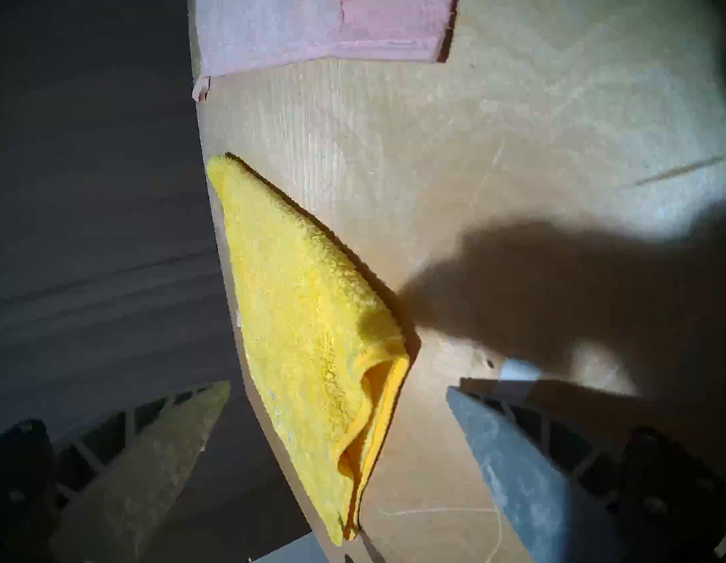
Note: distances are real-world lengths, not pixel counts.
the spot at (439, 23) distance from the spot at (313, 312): 16 centimetres.
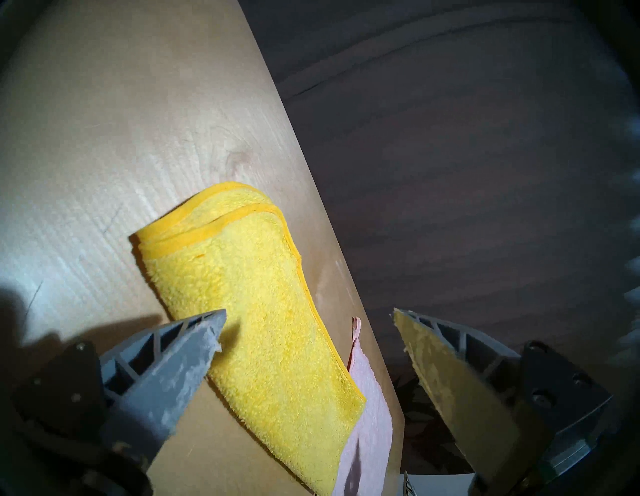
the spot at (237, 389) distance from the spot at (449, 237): 98 centimetres.
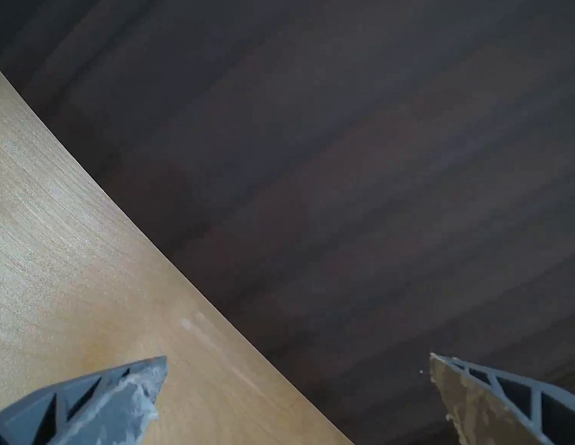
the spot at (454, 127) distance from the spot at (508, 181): 19 centimetres.
